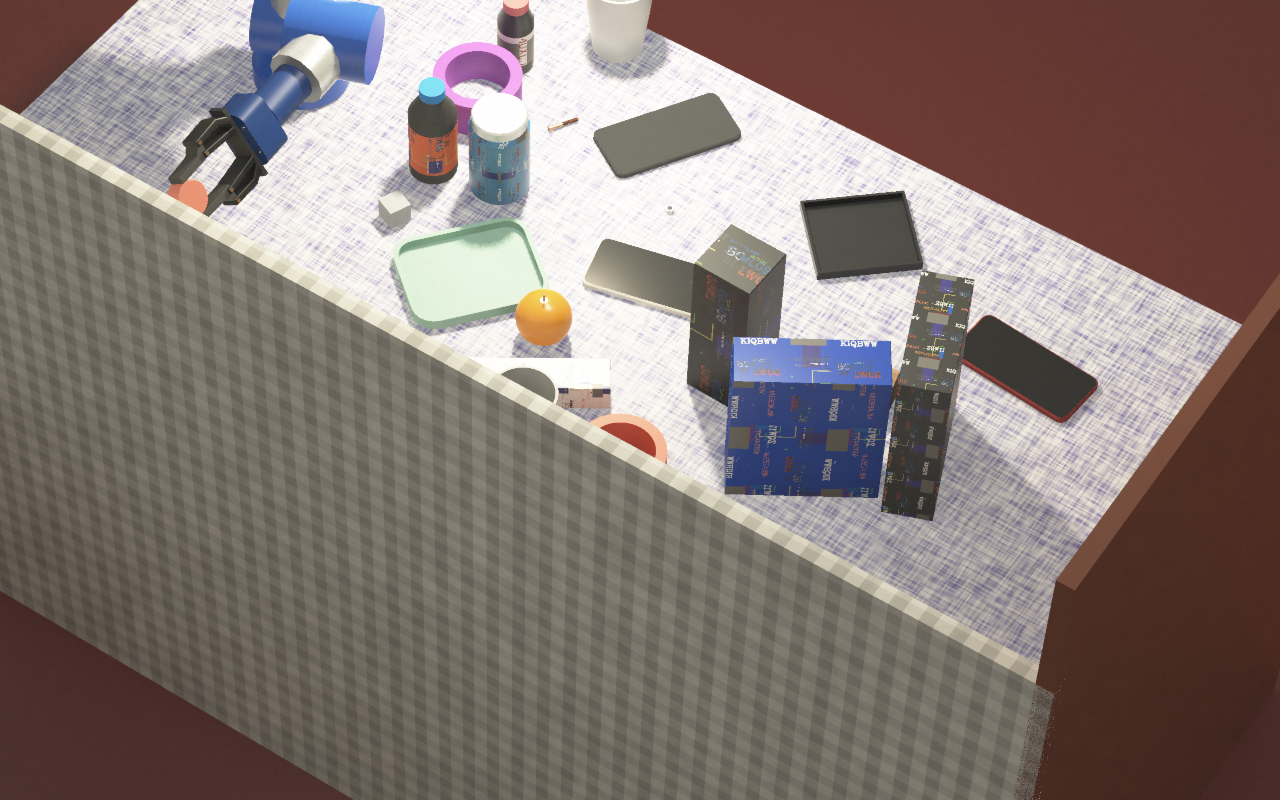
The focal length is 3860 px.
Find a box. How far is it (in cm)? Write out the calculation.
Position in the image: (807, 417)
Opposite edges: (727, 415), (887, 419)
Span in pixels = √((887 − 727)² + (419 − 415)²) = 160 px
True span ≈ 16.8 cm
Depth = focal length × true span / span in pixels = 3860 × 16.8 / 160 = 405.3 cm
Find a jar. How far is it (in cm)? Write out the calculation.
Position in the image: (499, 149)
Opposite edges: (499, 93), (499, 204)
Span in pixels = 204 − 93 = 111 px
True span ≈ 13.1 cm
Depth = focal length × true span / span in pixels = 3860 × 13.1 / 111 = 455.5 cm
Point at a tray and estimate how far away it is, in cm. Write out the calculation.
Position in the image: (861, 235)
Opposite edges: (807, 240), (914, 229)
Span in pixels = √((914 − 807)² + (240 − 229)²) = 108 px
True span ≈ 12.3 cm
Depth = focal length × true span / span in pixels = 3860 × 12.3 / 108 = 439.6 cm
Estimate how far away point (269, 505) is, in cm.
425.8
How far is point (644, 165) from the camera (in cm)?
443.9
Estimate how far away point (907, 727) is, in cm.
381.3
